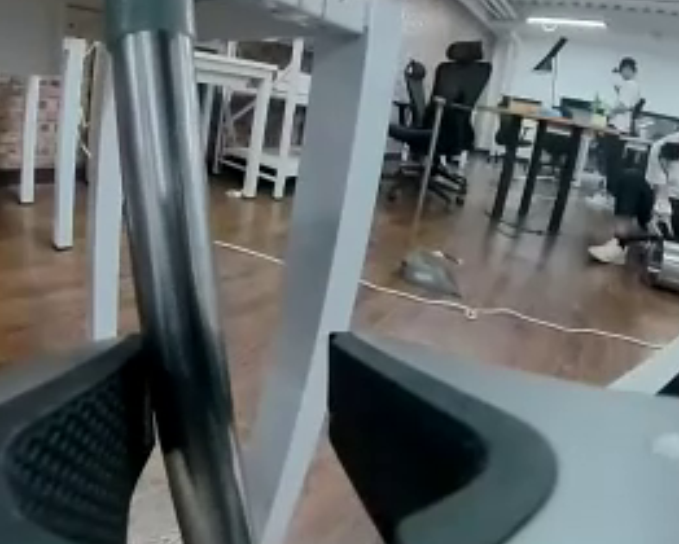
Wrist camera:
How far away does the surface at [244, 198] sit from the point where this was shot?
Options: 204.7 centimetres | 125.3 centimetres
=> 204.7 centimetres
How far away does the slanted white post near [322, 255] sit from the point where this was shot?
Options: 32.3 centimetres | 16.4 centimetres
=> 32.3 centimetres
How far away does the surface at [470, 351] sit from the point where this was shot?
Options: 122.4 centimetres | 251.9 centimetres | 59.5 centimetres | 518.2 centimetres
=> 122.4 centimetres
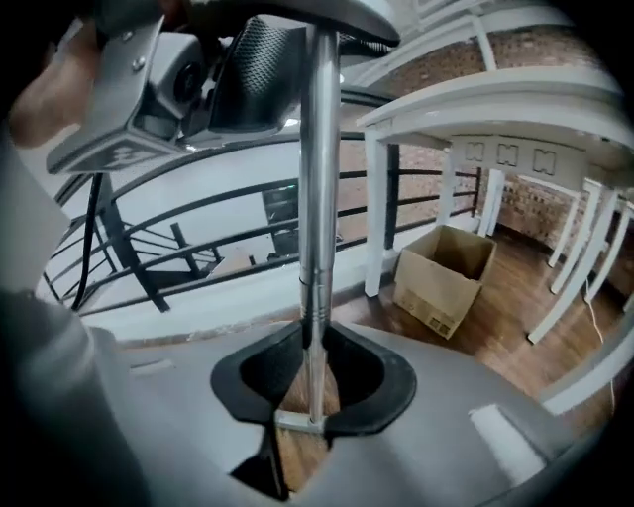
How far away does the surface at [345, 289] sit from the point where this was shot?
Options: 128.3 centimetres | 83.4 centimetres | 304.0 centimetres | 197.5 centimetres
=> 83.4 centimetres
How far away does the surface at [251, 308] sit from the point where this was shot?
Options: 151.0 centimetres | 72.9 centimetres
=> 72.9 centimetres
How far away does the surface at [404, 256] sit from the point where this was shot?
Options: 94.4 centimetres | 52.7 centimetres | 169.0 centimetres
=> 52.7 centimetres
